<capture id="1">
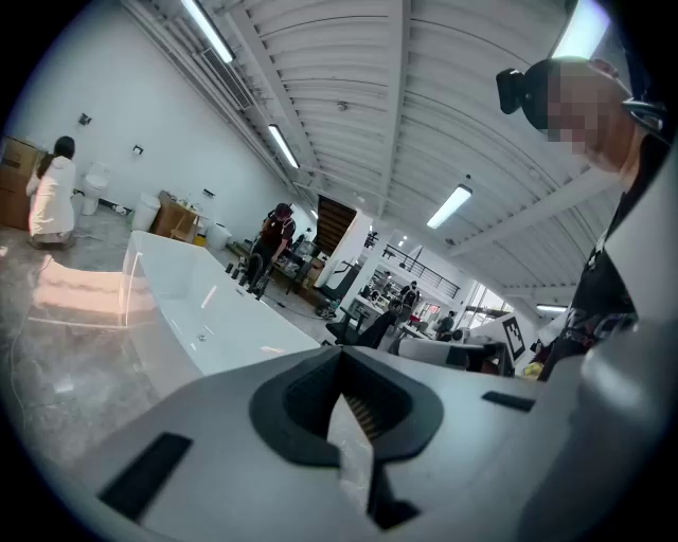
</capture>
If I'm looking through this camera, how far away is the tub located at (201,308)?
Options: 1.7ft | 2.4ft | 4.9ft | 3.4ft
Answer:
3.4ft
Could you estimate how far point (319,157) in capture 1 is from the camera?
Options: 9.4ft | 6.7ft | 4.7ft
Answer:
9.4ft
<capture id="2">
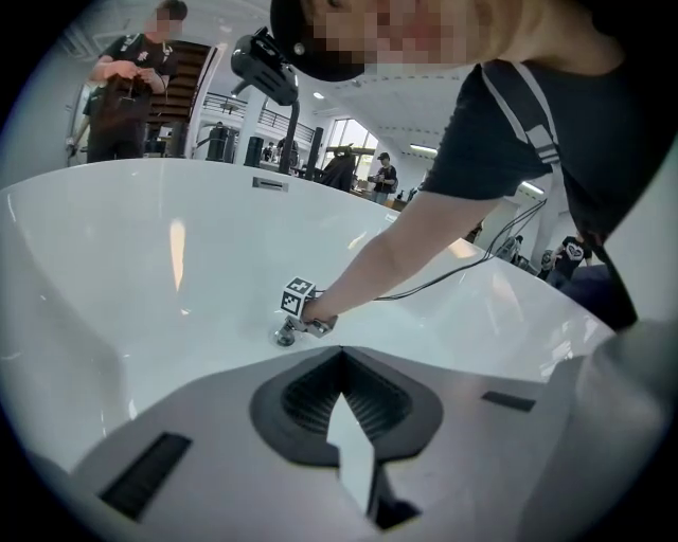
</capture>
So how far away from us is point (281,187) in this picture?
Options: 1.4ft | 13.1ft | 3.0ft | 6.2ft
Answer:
1.4ft
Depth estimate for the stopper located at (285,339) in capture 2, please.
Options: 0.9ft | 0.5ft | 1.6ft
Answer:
1.6ft
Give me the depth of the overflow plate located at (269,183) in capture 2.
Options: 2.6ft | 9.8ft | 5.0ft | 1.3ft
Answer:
1.3ft
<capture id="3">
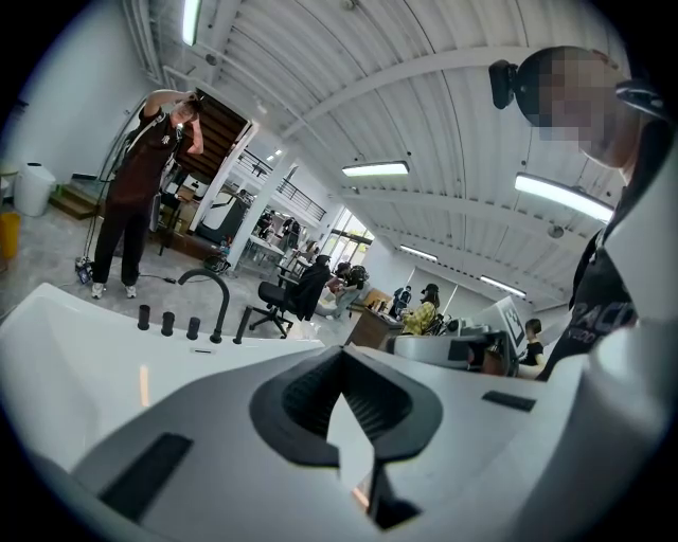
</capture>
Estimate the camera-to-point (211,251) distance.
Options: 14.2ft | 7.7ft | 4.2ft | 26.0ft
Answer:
7.7ft
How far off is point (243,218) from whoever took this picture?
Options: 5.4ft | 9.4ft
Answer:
9.4ft
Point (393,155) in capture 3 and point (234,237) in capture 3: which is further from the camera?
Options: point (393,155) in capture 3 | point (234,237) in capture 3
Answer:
point (234,237) in capture 3
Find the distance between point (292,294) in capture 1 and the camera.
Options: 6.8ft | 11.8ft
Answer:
11.8ft
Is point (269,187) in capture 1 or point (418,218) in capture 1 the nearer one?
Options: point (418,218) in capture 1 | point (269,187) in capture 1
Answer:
point (418,218) in capture 1
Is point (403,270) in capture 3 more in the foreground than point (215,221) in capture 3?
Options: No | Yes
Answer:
No
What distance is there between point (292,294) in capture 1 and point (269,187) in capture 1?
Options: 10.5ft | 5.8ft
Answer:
10.5ft
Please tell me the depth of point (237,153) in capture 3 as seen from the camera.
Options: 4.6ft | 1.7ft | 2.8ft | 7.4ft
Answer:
7.4ft
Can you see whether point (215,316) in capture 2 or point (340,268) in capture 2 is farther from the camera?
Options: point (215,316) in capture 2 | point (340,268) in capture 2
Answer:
point (340,268) in capture 2
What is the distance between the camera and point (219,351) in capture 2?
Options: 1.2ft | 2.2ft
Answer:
1.2ft
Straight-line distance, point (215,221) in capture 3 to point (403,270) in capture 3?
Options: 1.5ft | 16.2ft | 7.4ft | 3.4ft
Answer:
16.2ft
